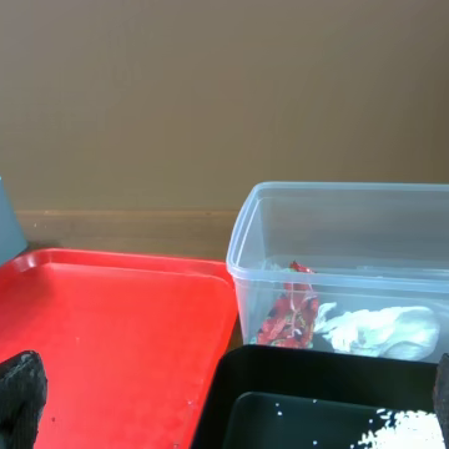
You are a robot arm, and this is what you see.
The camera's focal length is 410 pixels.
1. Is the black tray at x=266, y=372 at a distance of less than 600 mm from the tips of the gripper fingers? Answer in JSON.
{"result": true}
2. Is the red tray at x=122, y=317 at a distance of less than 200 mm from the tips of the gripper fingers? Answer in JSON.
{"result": false}
